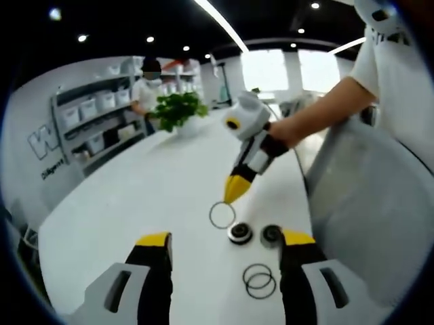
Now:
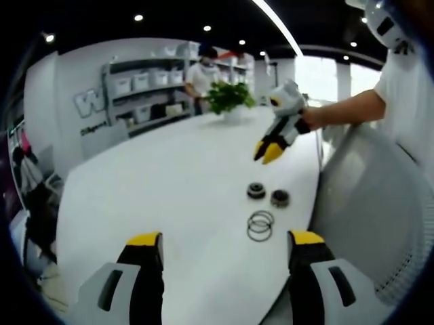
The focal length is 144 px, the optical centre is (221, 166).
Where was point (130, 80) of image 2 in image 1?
[78, 109]
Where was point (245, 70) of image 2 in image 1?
[192, 77]
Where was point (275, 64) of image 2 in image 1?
[222, 65]
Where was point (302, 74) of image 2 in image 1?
[250, 69]
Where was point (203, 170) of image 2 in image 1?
[167, 214]
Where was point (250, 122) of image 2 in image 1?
[206, 131]
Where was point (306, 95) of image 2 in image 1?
[256, 89]
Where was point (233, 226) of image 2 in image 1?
[227, 288]
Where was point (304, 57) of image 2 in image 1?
[250, 52]
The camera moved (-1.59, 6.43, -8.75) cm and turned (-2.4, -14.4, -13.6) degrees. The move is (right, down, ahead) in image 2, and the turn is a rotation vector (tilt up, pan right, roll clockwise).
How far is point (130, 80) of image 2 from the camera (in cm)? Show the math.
Match in image 1: (78, 109)
Lens distortion: too large to triangulate
Depth by eye ≈ 150.7 cm
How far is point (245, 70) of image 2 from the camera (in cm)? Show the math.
Match in image 1: (192, 77)
Lens distortion: too large to triangulate
Depth by eye ≈ 357.9 cm
